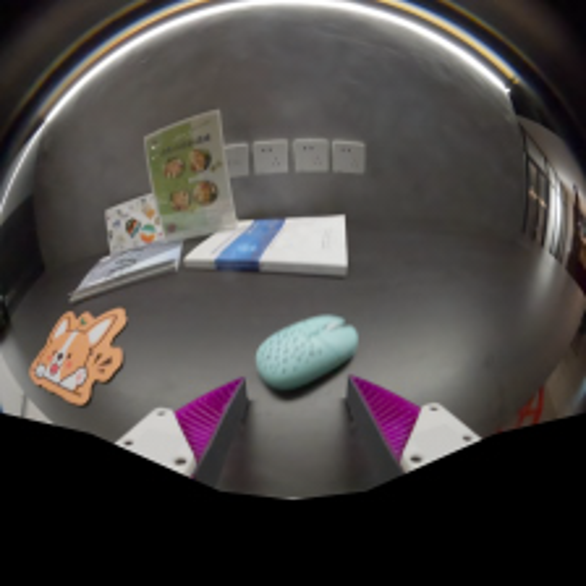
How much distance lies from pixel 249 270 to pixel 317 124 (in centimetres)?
42.4

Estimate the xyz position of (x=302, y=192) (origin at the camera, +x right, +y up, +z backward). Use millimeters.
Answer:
(23, 266, -568)

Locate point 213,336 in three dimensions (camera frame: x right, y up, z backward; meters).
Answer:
(-0.095, -0.052, -0.258)

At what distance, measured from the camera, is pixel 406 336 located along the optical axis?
0.800 feet

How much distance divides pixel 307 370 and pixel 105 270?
21.19 inches

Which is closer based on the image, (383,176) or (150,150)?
(150,150)

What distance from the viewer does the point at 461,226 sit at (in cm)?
62.4

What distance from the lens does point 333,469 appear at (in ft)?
0.42

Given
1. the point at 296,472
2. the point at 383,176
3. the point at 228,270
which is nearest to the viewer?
the point at 296,472

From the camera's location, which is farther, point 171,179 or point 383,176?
point 383,176

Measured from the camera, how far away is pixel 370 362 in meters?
0.22

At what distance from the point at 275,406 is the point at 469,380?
0.20m

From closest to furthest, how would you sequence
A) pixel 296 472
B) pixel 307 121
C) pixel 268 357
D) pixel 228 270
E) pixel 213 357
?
pixel 296 472 → pixel 268 357 → pixel 213 357 → pixel 228 270 → pixel 307 121

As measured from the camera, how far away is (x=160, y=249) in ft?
1.60

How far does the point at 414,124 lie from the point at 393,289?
537 millimetres

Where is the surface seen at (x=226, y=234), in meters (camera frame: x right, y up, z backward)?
(-0.152, 0.132, -0.491)

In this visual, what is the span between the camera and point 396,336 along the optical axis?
0.25m

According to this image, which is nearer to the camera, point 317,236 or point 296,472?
point 296,472

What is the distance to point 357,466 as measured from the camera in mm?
128

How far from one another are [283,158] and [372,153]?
0.24m

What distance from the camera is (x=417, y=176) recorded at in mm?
542

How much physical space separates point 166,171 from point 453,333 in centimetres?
65.5

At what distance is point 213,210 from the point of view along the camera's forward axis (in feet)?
1.66
